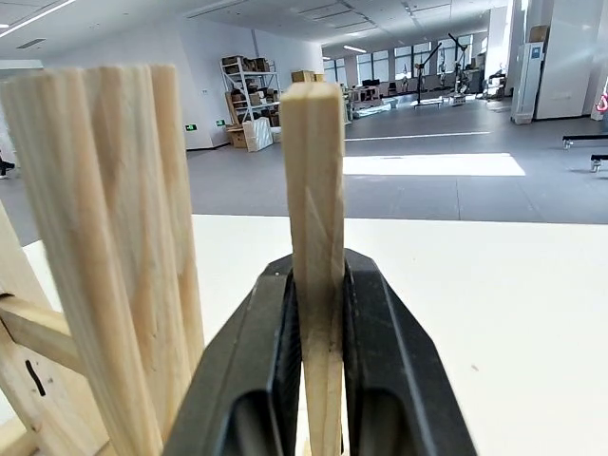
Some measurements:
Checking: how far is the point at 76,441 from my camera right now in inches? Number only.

7.4

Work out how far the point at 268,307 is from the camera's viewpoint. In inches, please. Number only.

2.7

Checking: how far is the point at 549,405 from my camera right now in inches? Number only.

8.0

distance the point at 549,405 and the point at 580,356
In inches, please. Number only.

2.4

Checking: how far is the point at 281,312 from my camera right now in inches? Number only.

2.6

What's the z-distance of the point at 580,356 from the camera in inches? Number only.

9.1

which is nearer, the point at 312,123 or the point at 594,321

point at 312,123

